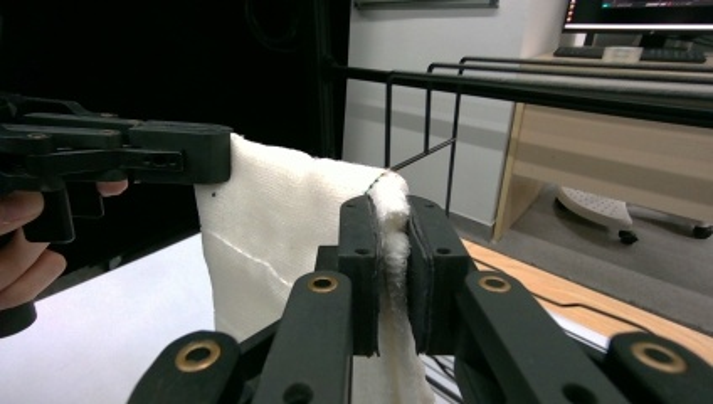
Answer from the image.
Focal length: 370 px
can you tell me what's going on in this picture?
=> two black grippers are holding up a white cloth over a table in what looks like an office, with a hand on the left one and a desk with a monitor in the background.
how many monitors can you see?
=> just one
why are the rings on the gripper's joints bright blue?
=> they aren't blue, they're a brassy gold colour.
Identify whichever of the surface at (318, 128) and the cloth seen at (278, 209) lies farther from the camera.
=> The surface at (318, 128) is further.
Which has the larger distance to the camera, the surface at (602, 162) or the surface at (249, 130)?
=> That would be the surface at (249, 130).
